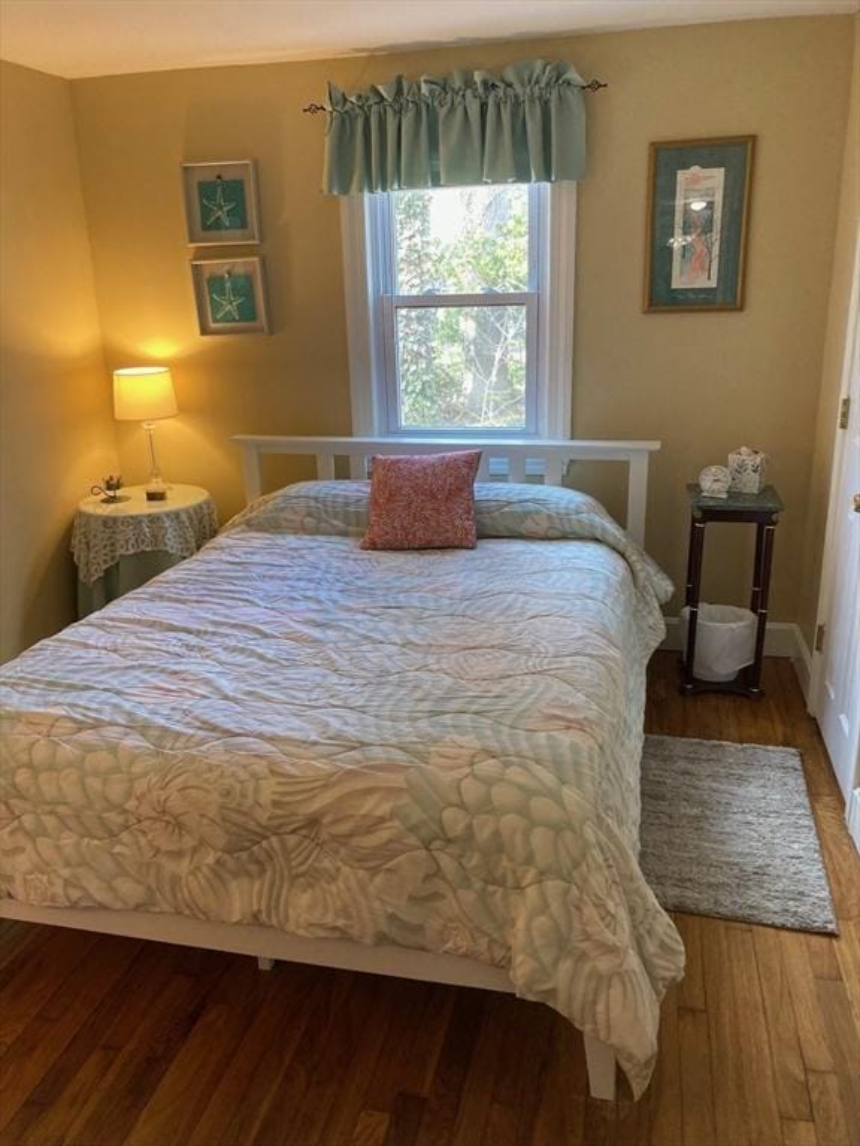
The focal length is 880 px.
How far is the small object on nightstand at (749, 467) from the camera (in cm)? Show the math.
Endpoints: (746, 446), (746, 494)
Physical size ≈ 17.5 cm
Apparent size = 494 − 446 = 48 px
Distance = focal length × physical size ÷ apparent size = 880 × 17.5 ÷ 48 = 320.8 cm
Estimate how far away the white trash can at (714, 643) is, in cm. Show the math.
Endpoints: (718, 604), (718, 684)
Physical size ≈ 29.3 cm
Apparent size = 684 − 604 = 80 px
Distance = focal length × physical size ÷ apparent size = 880 × 29.3 ÷ 80 = 322.3 cm
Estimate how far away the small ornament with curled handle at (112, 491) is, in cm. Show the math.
Endpoints: (90, 496), (127, 496)
Physical size ≈ 15.8 cm
Apparent size = 127 − 90 = 37 px
Distance = focal length × physical size ÷ apparent size = 880 × 15.8 ÷ 37 = 375.8 cm
